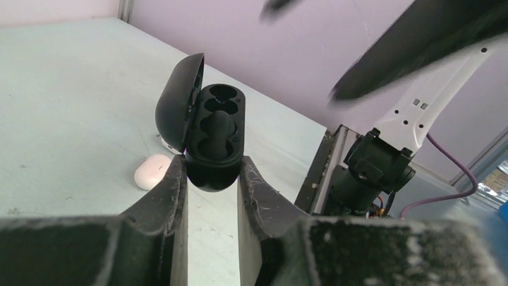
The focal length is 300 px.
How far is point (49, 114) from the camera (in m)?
0.475
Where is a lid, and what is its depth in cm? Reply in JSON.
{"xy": [174, 107], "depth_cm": 11.4}
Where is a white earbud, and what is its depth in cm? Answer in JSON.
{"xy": [152, 171], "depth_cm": 41.7}
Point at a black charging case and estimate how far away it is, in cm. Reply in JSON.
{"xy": [214, 135], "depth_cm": 12.5}
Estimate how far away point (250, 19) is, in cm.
79.5
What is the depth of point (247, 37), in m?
0.819
